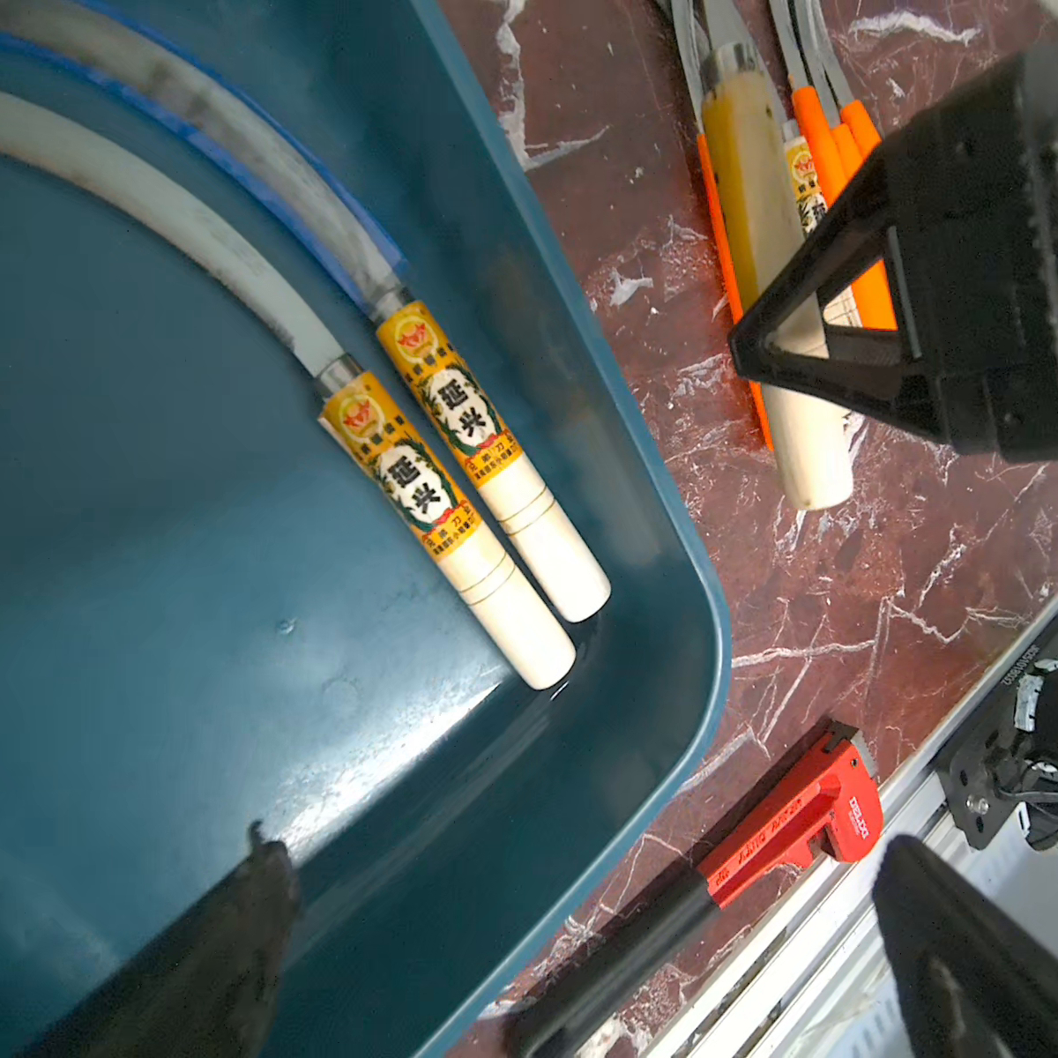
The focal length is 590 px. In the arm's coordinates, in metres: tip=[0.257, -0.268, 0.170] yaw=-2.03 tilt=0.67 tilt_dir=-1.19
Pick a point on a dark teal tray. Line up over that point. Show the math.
Dark teal tray: at (104, 629)
Going straight down, the gripper lands at: (405, 675)
Gap right in the picture ≈ -0.091 m
Gap up in the picture ≈ 0.023 m
Picture right, in the arm's axes = (cos(yaw), sin(yaw)) = (cos(-2.03), sin(-2.03)) = (-0.443, -0.896)
Picture up, in the arm's axes = (-sin(yaw), cos(yaw)) = (0.896, -0.443)
Move = gap right · picture right + gap up · picture up = -0.091 · (-0.443, -0.896) + 0.023 · (0.896, -0.443) = (0.061, 0.071) m
Goal = tip + move = (0.257, -0.268) + (0.061, 0.071) = (0.318, -0.197) m
Length of the move = √(0.061² + 0.071²) = 0.094 m
Lined up before moving (within 0.02 m)? 0.094 ≥ 0.02, so no
